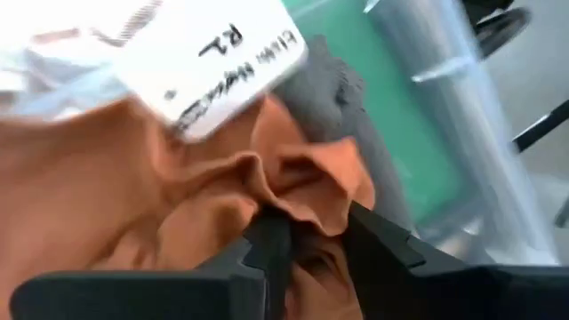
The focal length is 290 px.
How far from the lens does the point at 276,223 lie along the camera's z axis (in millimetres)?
82

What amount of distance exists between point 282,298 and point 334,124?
0.281 ft

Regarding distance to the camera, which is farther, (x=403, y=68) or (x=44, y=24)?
(x=403, y=68)

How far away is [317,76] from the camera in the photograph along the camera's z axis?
137mm

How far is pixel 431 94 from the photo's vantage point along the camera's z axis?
0.236 meters

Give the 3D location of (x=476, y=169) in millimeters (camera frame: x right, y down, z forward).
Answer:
(162, 7, 247)

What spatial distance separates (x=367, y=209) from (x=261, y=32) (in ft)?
0.285

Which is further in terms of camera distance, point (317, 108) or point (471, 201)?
point (471, 201)

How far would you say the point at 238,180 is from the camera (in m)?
0.098

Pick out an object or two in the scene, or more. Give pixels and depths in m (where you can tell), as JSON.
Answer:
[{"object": "white care label", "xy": [218, 61]}, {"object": "orange fabric", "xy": [302, 192], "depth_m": 0.095}]

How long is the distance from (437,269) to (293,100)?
0.095 meters

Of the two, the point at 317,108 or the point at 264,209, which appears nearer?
the point at 264,209

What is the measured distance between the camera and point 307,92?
0.443 ft

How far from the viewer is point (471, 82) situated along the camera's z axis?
0.748 ft

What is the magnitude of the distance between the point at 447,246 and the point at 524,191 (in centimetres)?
8.2

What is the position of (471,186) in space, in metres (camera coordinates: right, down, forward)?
(0.162, 0.022, 0.252)

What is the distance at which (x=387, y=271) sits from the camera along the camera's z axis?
2.61 inches

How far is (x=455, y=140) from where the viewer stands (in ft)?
0.795
